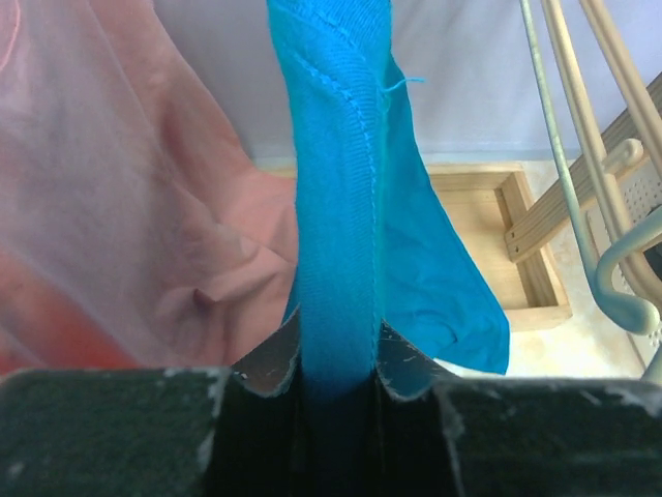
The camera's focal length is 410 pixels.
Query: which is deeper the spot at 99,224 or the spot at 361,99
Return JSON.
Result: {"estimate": "spot at 99,224"}
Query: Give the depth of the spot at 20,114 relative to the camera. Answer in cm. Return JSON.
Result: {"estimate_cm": 17.5}
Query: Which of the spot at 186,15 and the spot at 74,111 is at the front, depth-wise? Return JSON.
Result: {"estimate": "spot at 74,111"}
